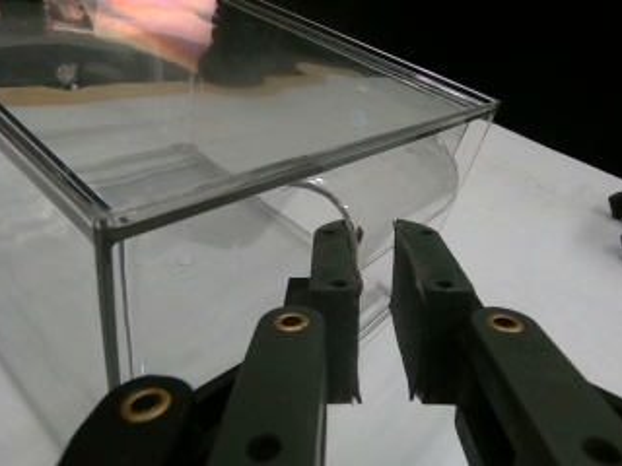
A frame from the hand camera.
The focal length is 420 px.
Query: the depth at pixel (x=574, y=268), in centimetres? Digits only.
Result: 30.5
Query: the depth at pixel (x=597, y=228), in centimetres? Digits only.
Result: 36.8
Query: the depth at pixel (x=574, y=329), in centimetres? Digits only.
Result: 25.0
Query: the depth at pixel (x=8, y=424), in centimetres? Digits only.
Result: 14.9
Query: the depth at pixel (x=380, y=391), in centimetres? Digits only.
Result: 18.8
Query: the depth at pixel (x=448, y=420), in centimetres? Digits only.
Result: 18.3
